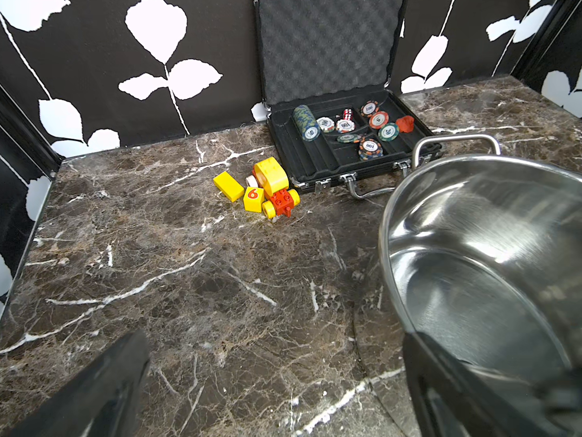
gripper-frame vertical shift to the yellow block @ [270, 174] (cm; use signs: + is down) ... 8
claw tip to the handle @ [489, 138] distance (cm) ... 34
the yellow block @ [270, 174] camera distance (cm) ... 42
